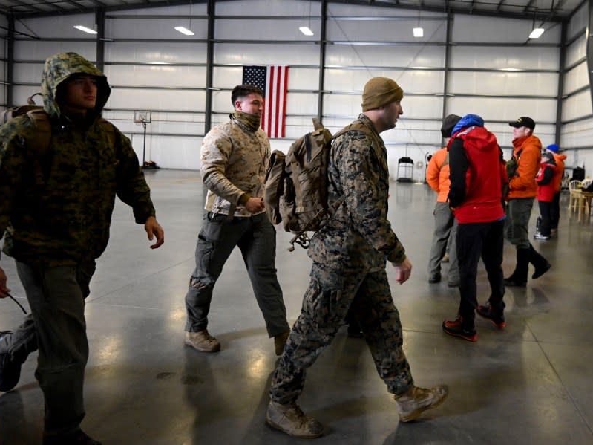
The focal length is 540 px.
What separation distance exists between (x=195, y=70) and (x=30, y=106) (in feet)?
84.1

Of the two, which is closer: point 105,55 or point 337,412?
point 337,412

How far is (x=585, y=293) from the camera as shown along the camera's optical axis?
5.51 metres

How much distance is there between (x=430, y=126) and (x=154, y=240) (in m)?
19.3

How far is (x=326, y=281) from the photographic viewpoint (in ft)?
8.15

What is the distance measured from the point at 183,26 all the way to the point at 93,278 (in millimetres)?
24019

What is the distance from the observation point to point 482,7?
2350 cm

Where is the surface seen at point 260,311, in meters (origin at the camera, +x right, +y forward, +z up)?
(-0.31, 4.60, -0.76)

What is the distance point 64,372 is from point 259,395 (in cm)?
111

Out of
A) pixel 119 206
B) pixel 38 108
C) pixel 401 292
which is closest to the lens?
pixel 38 108

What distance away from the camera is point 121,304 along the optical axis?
4.64m

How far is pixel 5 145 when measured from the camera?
2107 millimetres

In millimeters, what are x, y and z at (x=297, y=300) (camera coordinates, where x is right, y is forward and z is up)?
(14, 5059, -728)

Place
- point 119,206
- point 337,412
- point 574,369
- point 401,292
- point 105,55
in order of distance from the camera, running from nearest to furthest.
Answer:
point 337,412 → point 574,369 → point 401,292 → point 119,206 → point 105,55

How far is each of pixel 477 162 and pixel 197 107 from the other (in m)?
24.4

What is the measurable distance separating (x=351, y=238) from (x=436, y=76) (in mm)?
23782

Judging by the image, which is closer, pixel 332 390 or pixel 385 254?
pixel 385 254

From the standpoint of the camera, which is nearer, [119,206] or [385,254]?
[385,254]

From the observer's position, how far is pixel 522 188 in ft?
18.1

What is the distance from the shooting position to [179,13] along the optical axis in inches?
1065

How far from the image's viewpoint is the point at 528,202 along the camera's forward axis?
560 cm

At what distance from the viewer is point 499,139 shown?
931 inches

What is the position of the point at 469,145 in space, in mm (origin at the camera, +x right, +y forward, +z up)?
(1225, 3825, 547)
